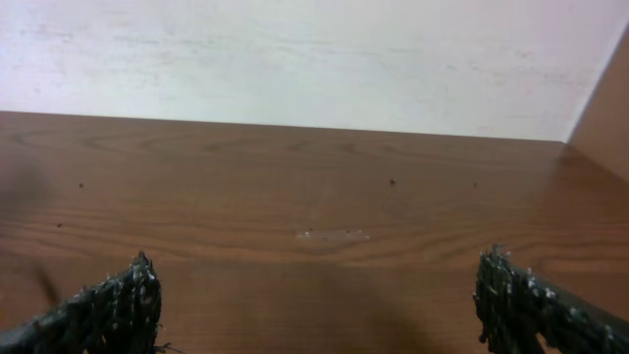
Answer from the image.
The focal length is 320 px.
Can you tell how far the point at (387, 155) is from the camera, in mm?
535 millimeters.

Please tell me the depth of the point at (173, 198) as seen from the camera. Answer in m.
0.400 meters.

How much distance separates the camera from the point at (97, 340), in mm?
72 millimeters.

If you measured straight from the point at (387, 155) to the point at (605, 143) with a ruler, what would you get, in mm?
408 millimeters.

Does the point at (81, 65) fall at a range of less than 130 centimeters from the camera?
Yes.

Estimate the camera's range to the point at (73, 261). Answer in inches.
12.0 inches.

